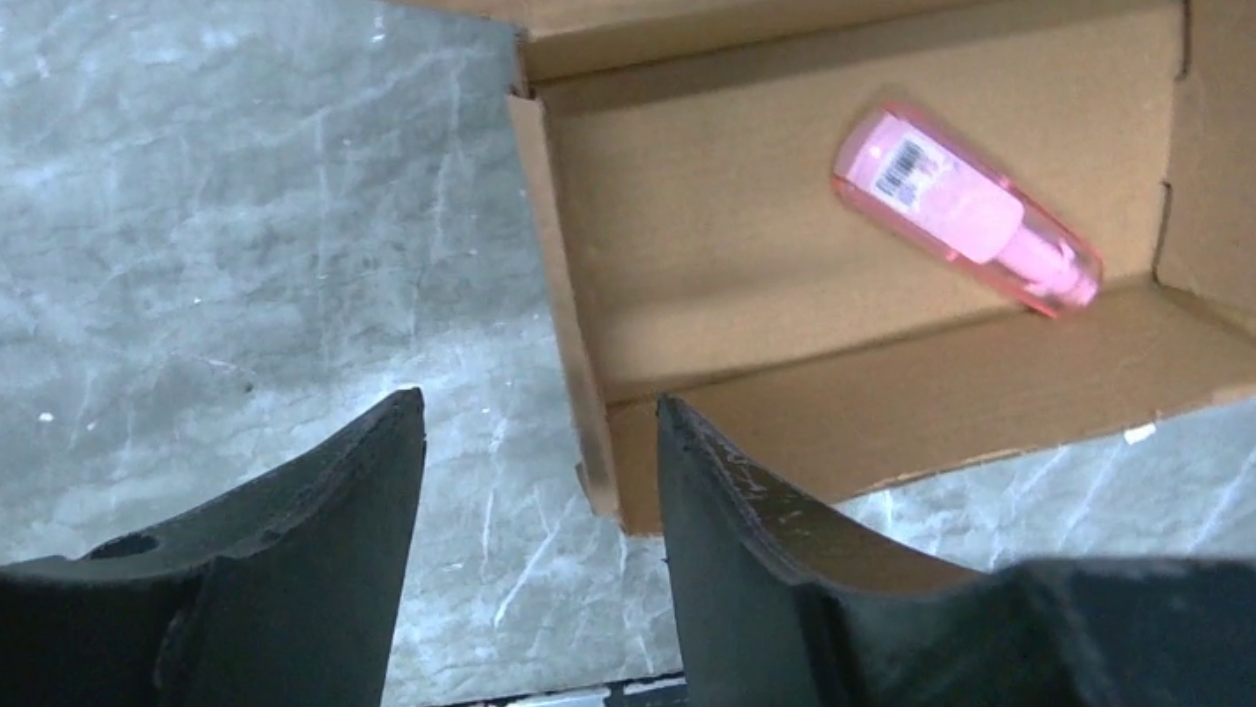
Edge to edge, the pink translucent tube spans 2.4 cm.
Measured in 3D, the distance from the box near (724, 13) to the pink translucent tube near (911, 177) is 7.3 cm.
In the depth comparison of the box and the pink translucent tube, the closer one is the box.
